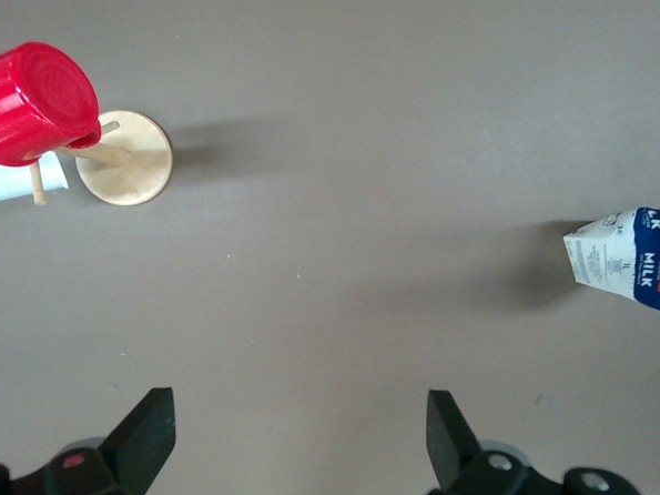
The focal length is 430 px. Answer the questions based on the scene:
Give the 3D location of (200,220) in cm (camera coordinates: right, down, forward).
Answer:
(-17.9, -3.7, 59.3)

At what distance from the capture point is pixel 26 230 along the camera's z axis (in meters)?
0.585

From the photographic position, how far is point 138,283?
1.963 ft

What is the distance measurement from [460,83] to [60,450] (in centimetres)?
77.5

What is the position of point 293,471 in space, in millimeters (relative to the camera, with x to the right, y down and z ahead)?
(-55, 335, 636)

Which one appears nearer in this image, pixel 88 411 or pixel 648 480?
pixel 88 411

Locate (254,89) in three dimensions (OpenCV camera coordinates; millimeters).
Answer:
(-101, -212, 579)

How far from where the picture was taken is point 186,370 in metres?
0.613

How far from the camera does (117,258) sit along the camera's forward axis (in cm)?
59.4

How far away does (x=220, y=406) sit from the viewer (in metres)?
0.621

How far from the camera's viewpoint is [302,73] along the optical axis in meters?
0.580

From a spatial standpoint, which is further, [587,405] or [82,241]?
[587,405]

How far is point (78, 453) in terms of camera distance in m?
0.109

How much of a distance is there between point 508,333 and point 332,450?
313 mm

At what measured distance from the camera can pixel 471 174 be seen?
603 millimetres

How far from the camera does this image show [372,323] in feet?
2.029

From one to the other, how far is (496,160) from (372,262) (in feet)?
0.738

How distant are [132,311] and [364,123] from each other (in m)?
0.417

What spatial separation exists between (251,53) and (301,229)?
243 mm

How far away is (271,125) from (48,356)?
1.491 ft

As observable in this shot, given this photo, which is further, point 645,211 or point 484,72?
point 484,72

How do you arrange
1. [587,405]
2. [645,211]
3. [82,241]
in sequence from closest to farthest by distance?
[645,211] < [82,241] < [587,405]

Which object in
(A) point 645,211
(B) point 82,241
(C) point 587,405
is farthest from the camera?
(C) point 587,405
